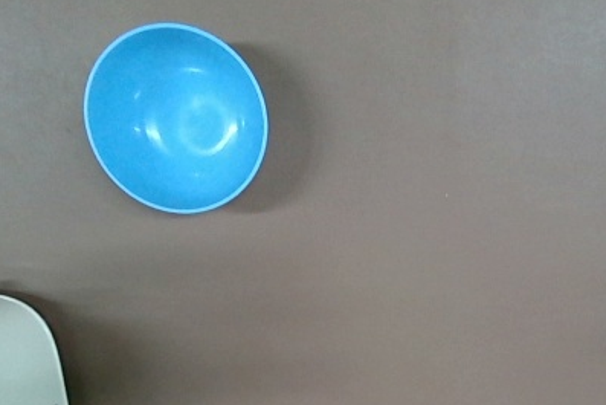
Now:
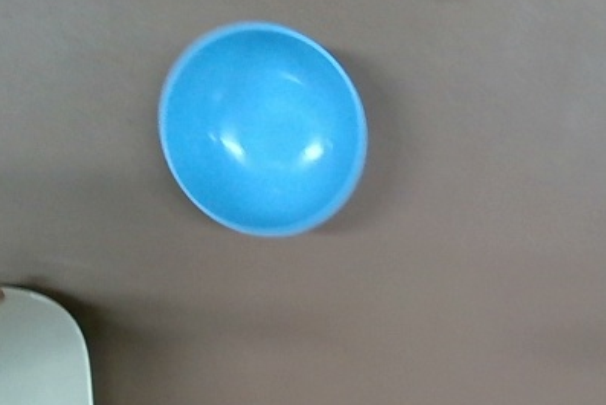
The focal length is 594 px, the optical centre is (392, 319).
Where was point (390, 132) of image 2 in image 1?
[300, 110]
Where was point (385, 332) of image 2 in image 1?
[325, 299]
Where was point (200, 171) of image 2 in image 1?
[129, 164]
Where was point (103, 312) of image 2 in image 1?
[67, 308]
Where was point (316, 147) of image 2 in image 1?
[230, 131]
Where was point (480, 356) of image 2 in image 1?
[418, 312]
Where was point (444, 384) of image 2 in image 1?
[389, 343]
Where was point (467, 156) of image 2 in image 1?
[374, 124]
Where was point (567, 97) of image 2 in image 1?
[457, 57]
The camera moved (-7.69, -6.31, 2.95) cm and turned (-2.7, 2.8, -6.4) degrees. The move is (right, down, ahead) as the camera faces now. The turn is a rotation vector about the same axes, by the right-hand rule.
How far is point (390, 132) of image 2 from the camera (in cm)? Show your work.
In image 1: (300, 110)
Lens distortion: small
Without the rotation = (300, 110) rotated by (2.7, -2.8, 6.4) degrees = (294, 65)
Parallax in x = 294 − 390 = -96 px
Pixels from centre = 294 − 392 = -98 px
Depth = (focal length × move right − pixels from centre × move ahead) / parallax = (594 × (-7.69) − (-98) × 2.95) / (-96) = (-4567.86 − (-289.1)) / (-96) = -4278.76 / (-96) = 44.6 cm
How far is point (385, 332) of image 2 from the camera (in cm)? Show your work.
In image 1: (325, 299)
Lens distortion: small
Without the rotation = (325, 299) rotated by (2.7, -2.8, 6.4) degrees = (299, 262)
Parallax in x = 299 − 385 = -86 px
Pixels from centre = 299 − 392 = -93 px
Depth = (focal length × move right − pixels from centre × move ahead) / parallax = (594 × (-7.69) − (-93) × 2.95) / (-86) = (-4567.86 − (-274.35)) / (-86) = -4293.51 / (-86) = 49.9 cm
